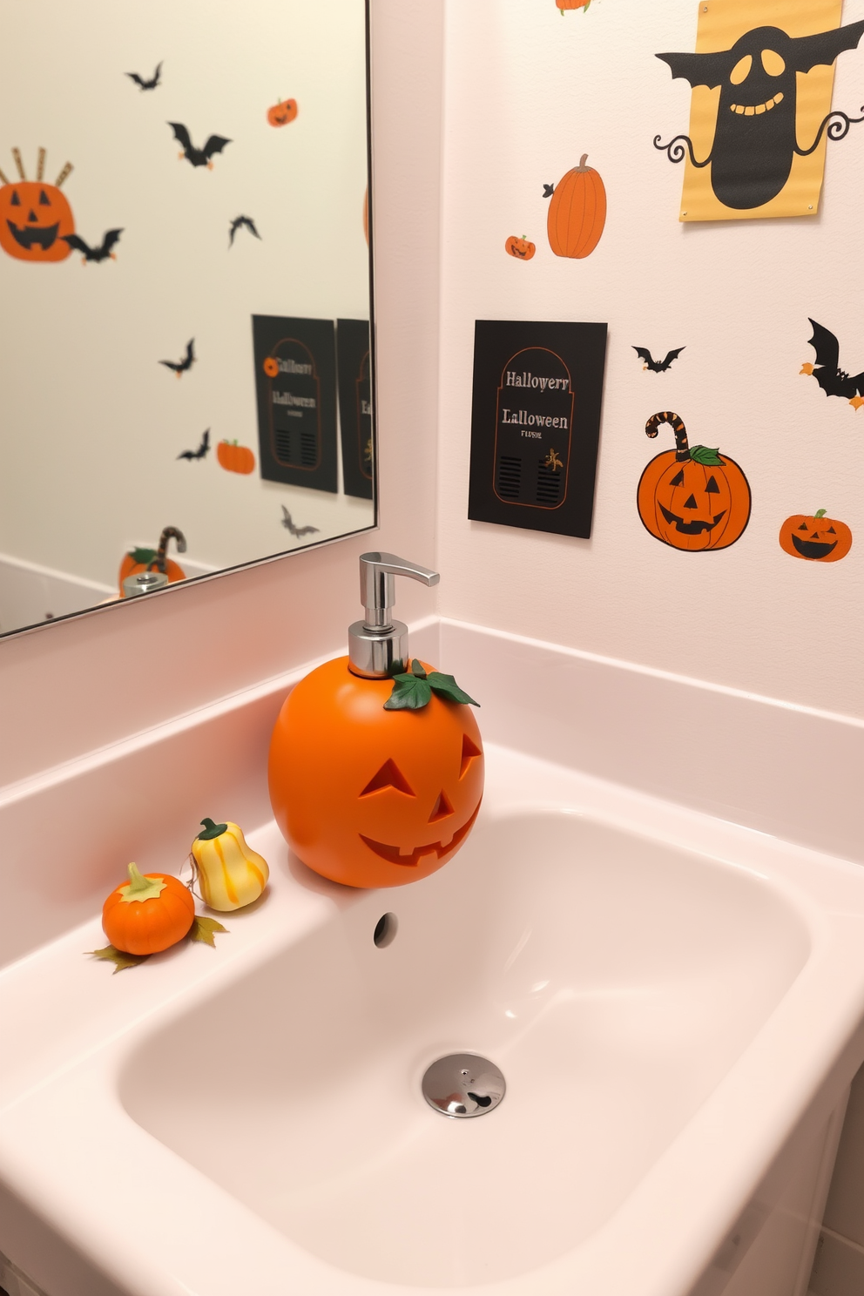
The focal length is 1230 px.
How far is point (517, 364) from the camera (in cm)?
74.3
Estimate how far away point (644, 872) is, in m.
0.72
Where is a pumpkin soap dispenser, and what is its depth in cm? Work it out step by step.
Location: (376, 753)
Opposite edges: (371, 886), (386, 554)
Apparent size = sqrt((386 - 371)^2 + (886 - 554)^2) = 332 px
Real size: about 17.0 cm
Depth = focal length * real size / apparent size = 1230 * 17.0 / 332 = 63.0 cm
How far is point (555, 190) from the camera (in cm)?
70.2
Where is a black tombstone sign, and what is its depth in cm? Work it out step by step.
Location: (535, 424)
Opposite edges: (533, 528), (540, 323)
Apparent size = sqrt((540 - 533)^2 + (528 - 323)^2) = 205 px
Real size: about 12.4 cm
Depth = focal length * real size / apparent size = 1230 * 12.4 / 205 = 74.4 cm
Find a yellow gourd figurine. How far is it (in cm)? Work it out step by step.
Location: (227, 867)
Opposite edges: (207, 820), (242, 906)
Apparent size = sqrt((242 - 207)^2 + (906 - 820)^2) = 93 px
Real size: about 4.8 cm
Depth = focal length * real size / apparent size = 1230 * 4.8 / 93 = 63.5 cm
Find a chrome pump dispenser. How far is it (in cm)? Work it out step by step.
Location: (379, 621)
Opposite edges: (371, 678), (393, 554)
Apparent size = sqrt((393 - 371)^2 + (678 - 554)^2) = 126 px
Real size: about 6.6 cm
Depth = focal length * real size / apparent size = 1230 * 6.6 / 126 = 64.4 cm
